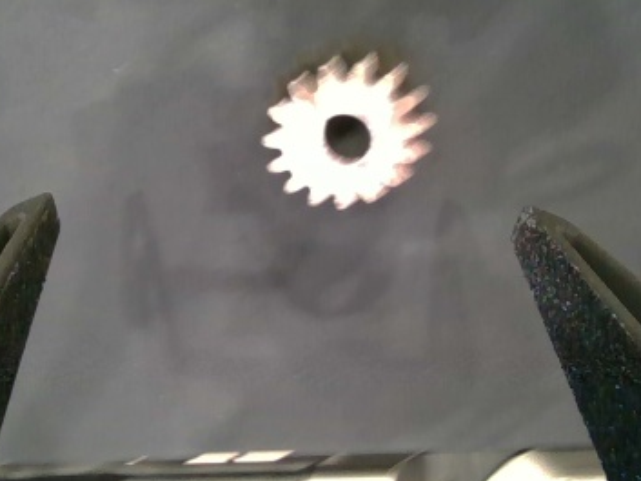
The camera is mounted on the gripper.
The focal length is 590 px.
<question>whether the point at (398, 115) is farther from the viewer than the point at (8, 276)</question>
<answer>yes</answer>
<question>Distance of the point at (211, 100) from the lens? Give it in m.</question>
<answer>Maybe 0.17m.</answer>
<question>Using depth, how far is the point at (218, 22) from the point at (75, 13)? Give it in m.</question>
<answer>They're about 0.04m apart.</answer>
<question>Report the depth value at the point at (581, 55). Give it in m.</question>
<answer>Close to 0.18m.</answer>
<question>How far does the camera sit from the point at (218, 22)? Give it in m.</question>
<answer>0.16m.</answer>
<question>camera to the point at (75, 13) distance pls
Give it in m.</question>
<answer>Around 0.16m.</answer>
